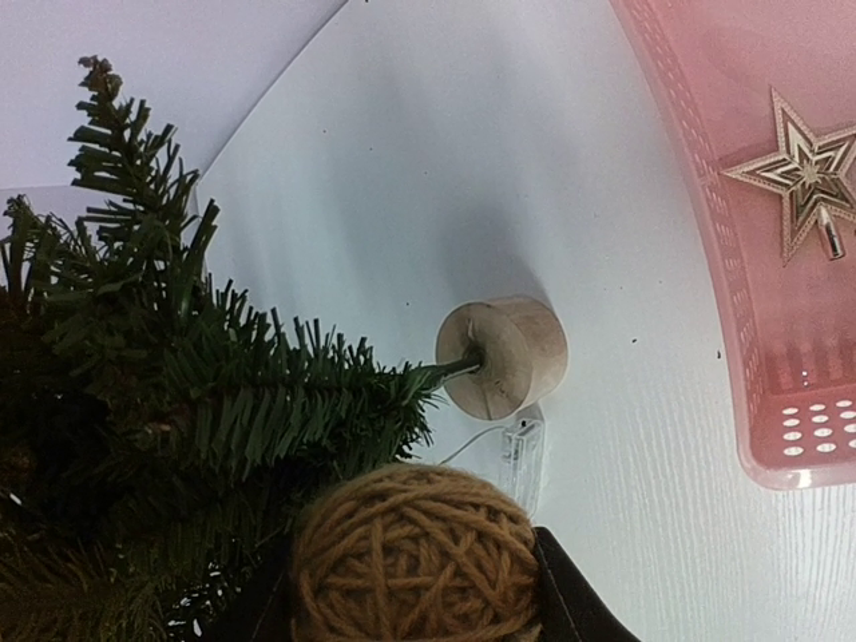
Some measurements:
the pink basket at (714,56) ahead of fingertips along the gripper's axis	6.8 in
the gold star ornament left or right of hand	right
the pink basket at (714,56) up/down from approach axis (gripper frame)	5.3 in up
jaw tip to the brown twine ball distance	1.0 in
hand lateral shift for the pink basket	6.6 in right
